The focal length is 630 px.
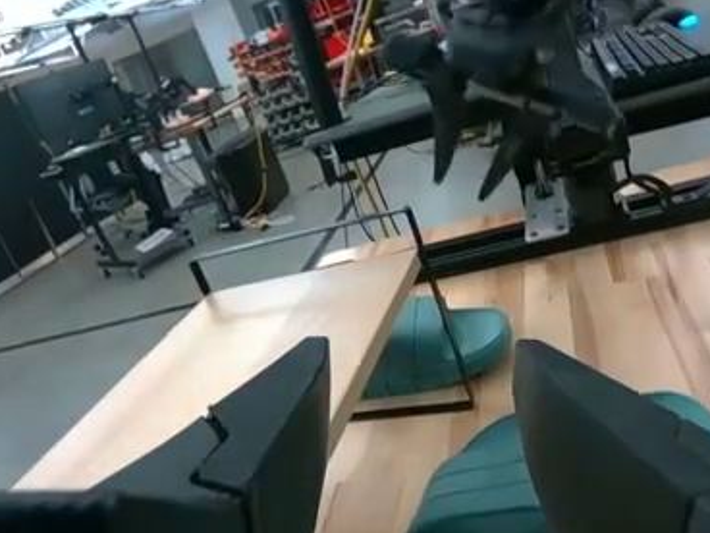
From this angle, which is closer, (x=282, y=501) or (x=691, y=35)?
(x=282, y=501)

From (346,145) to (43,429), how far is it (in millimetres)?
2323

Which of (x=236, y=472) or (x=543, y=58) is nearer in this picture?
(x=236, y=472)

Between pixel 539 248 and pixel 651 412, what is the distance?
660 millimetres

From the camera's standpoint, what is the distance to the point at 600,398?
0.261 ft

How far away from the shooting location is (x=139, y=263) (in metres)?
4.395

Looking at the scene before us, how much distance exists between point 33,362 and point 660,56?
3574 millimetres

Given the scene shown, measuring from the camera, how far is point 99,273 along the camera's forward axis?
184.46 inches

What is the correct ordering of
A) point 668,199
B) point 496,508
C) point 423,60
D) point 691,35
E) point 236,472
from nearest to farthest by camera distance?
point 236,472, point 496,508, point 423,60, point 668,199, point 691,35

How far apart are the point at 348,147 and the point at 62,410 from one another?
7.769ft

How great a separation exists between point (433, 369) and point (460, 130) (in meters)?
0.209

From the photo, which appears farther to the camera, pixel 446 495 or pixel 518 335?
pixel 518 335

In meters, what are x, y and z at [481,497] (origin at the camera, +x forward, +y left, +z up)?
(0.353, -0.071, -0.130)

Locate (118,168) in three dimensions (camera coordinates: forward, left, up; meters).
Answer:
(4.439, 1.673, 0.692)

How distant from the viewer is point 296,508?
7.9 centimetres

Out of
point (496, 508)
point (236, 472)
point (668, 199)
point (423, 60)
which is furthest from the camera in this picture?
point (668, 199)

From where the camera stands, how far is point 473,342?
1.835 ft

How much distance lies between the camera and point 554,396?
0.086 m

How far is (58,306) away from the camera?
14.187ft

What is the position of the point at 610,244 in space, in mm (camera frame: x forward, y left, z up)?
(672, -278, 24)

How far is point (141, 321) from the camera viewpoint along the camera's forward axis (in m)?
3.497

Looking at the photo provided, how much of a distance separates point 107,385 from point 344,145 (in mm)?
2284

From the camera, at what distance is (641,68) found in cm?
94.0
